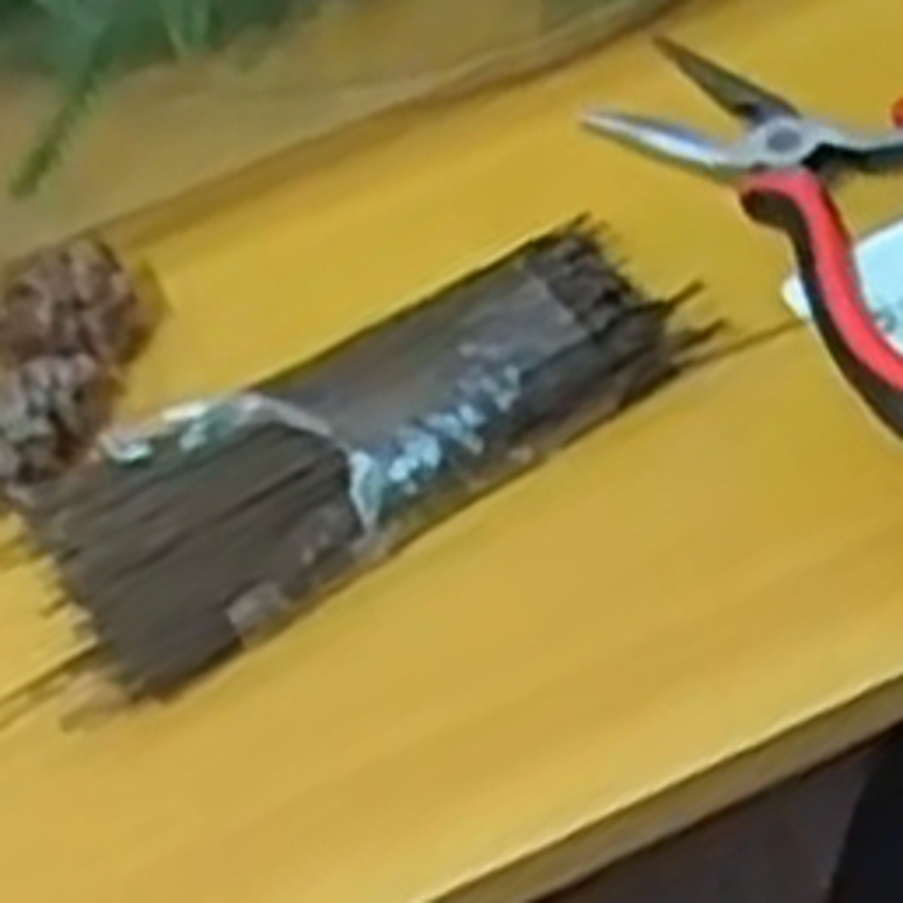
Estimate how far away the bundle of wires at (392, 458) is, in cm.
43.6
